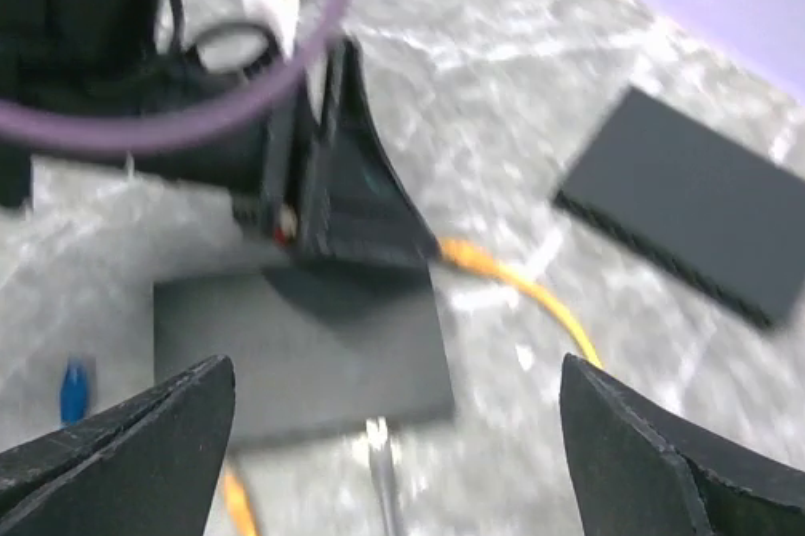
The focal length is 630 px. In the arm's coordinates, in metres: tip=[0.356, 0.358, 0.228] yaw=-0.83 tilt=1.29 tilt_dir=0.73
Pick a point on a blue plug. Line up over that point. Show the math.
Blue plug: pixel (74, 394)
Where the gripper would land: (400, 486)
Offset right in the picture: about -0.183 m
Offset up in the picture: about 0.046 m
Picture right, in the arm's axes = (cos(yaw), sin(yaw)) = (cos(-0.83), sin(-0.83)) = (0.675, -0.738)
Picture up, in the arm's axes = (-sin(yaw), cos(yaw)) = (0.738, 0.675)
Move = offset right * picture right + offset up * picture up = -0.183 * (0.675, -0.738) + 0.046 * (0.738, 0.675) = (-0.090, 0.166) m
Goal = tip + move = (0.356, 0.358) + (-0.090, 0.166) = (0.266, 0.524) m
Length of the move = sqrt((-0.090)^2 + 0.166^2) = 0.189 m
Lined up to begin with (within 0.02 m)? 0.189 >= 0.02, so no
